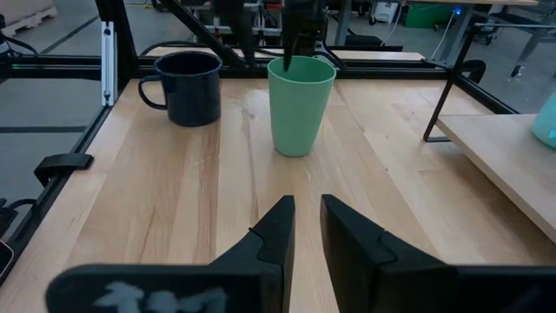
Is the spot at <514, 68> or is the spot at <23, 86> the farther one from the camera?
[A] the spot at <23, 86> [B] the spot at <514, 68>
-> [B] the spot at <514, 68>
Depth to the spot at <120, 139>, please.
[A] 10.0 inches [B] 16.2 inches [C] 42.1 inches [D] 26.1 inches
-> [B] 16.2 inches
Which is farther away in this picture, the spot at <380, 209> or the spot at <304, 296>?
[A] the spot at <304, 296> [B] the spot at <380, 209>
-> [B] the spot at <380, 209>
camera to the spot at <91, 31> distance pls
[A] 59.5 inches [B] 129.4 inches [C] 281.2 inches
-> [B] 129.4 inches
